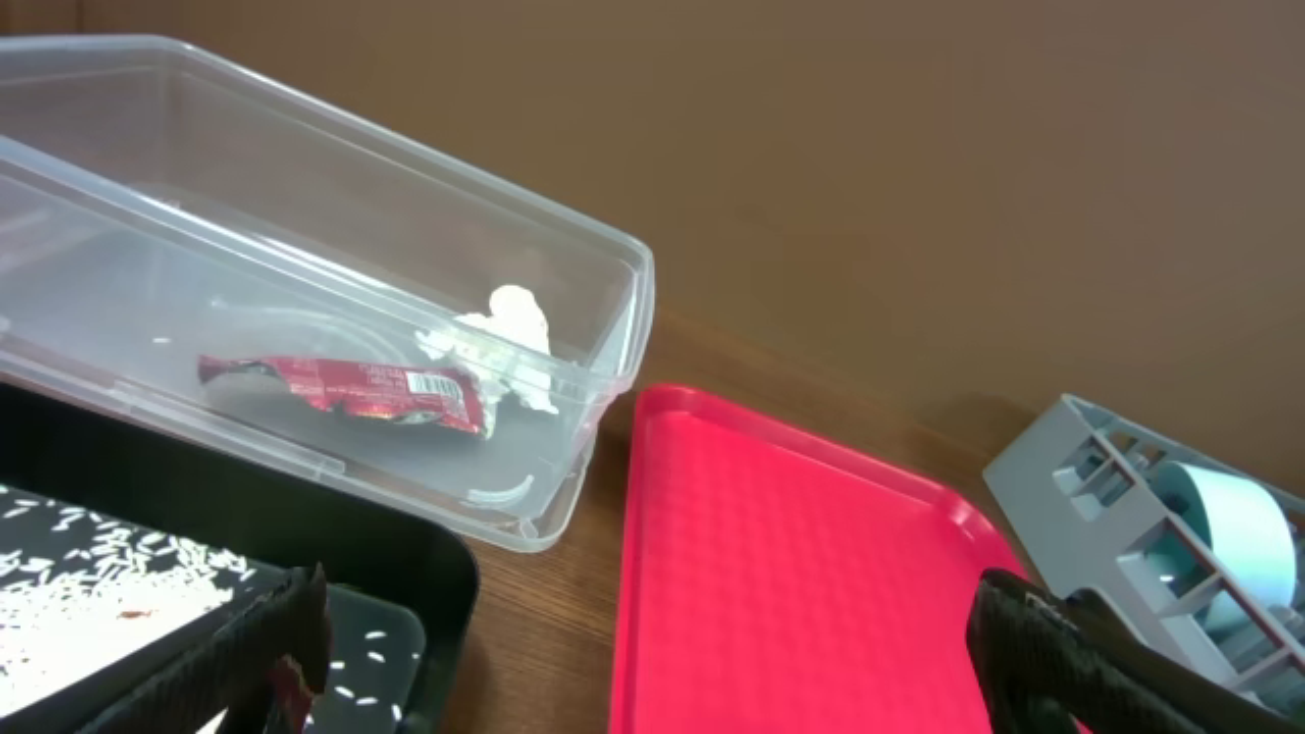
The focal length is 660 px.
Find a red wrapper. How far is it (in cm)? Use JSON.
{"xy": [333, 384], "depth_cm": 30.9}
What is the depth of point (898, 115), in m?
0.531
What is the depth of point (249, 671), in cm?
7.7
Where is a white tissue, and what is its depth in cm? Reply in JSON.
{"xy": [527, 378], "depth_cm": 27.2}
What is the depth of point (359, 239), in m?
0.432
